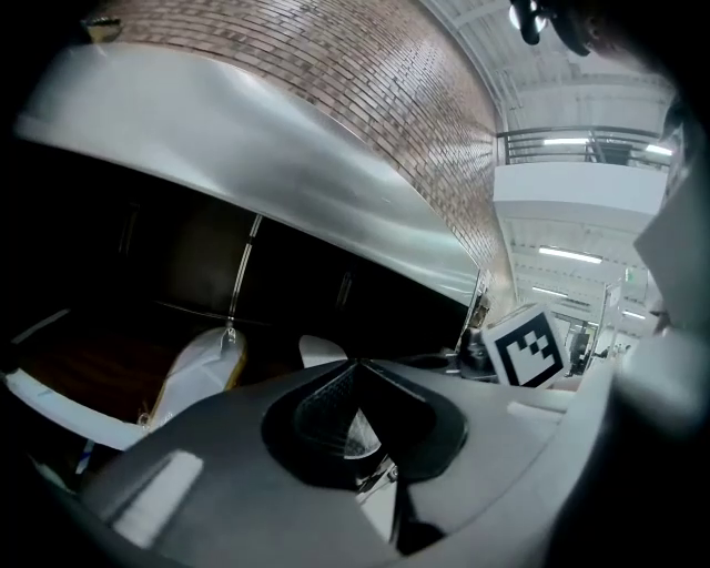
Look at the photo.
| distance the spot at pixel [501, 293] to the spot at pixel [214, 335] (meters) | 2.799 |
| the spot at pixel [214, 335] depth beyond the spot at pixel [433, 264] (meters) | 0.063 |
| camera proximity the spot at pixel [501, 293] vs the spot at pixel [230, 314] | spot at pixel [230, 314] |
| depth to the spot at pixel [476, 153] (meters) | 1.294 |
